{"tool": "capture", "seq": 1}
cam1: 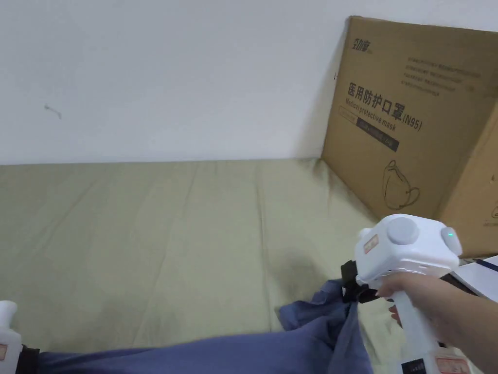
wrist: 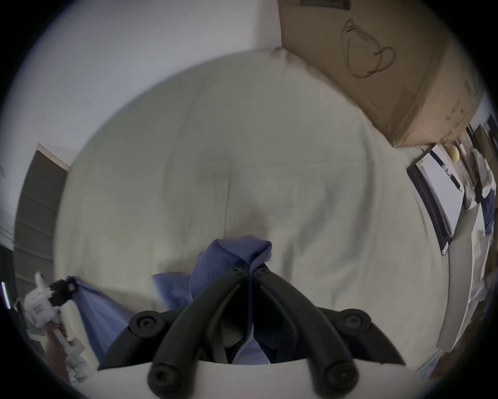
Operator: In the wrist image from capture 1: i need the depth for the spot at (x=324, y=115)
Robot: 19.3 centimeters
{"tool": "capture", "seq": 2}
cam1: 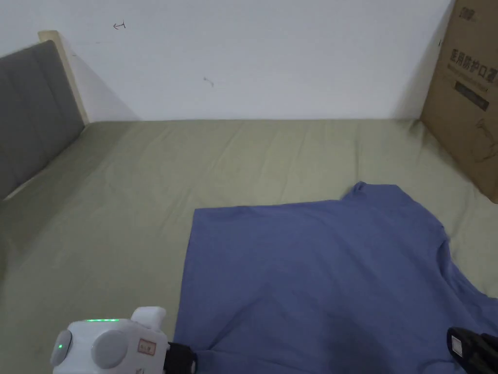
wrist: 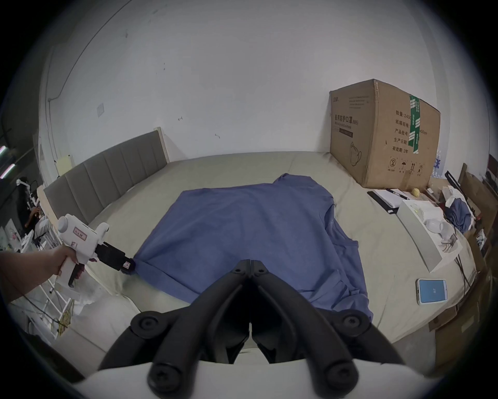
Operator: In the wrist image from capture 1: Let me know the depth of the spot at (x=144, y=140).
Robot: 24.5 centimeters
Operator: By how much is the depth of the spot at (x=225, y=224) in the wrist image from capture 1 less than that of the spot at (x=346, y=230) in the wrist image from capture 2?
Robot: 21.3 centimeters
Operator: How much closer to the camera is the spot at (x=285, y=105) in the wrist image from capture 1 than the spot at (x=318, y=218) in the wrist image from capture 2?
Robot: 21.6 centimeters
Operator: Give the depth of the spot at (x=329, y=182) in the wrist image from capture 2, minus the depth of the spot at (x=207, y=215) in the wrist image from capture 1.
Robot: 45.3 centimeters
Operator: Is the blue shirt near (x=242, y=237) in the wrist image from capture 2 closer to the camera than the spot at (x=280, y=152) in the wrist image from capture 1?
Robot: no
